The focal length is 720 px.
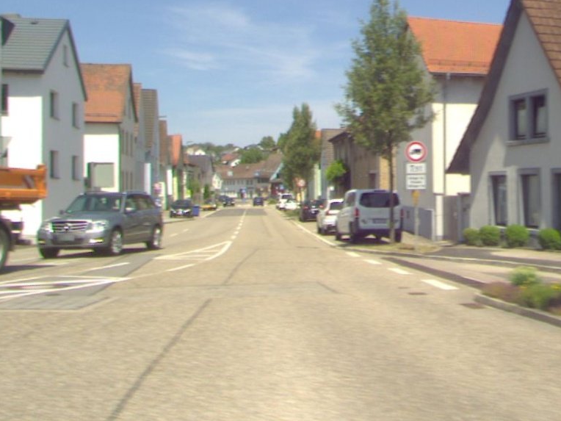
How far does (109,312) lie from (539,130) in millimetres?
15900

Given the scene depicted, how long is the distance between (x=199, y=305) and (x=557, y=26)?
51.3 ft

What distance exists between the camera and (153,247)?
70.8ft

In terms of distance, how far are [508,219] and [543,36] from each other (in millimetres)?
5770

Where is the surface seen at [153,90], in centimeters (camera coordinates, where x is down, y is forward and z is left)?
(-1204, 7825, 1292)

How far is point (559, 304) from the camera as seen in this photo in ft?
27.5

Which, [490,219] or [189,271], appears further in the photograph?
[490,219]

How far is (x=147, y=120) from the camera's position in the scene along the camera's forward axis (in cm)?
7576

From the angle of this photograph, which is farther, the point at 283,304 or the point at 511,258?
the point at 511,258

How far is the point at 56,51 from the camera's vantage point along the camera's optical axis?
3606 centimetres

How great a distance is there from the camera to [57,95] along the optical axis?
36.8 meters

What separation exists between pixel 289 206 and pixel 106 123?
29388 mm

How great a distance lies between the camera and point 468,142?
24.4 meters

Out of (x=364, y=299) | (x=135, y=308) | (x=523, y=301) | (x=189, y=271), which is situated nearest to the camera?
(x=523, y=301)

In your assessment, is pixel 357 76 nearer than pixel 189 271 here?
No

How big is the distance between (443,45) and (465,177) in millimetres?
6116

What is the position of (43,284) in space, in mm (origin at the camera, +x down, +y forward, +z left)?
(1102, 12310, 3641)

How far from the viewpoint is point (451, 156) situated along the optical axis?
30296 mm

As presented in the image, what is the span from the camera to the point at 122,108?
5367 cm

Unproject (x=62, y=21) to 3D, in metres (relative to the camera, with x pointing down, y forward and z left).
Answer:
(-9.06, 37.89, 10.57)

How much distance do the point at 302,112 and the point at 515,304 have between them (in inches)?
1913

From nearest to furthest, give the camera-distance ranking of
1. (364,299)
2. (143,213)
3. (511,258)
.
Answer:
(364,299) < (511,258) < (143,213)

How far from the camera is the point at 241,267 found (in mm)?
15540
